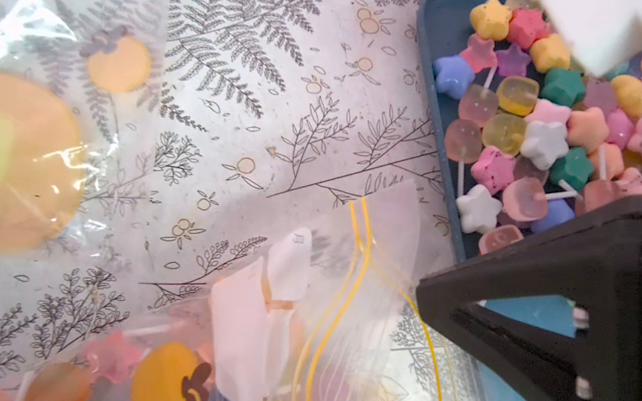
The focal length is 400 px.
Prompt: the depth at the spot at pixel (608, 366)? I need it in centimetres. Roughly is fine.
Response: 9 cm or so.

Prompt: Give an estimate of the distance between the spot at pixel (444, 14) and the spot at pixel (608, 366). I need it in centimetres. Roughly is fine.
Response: It's about 20 cm.

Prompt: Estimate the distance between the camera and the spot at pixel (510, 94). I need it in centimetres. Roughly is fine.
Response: 22 cm from the camera.

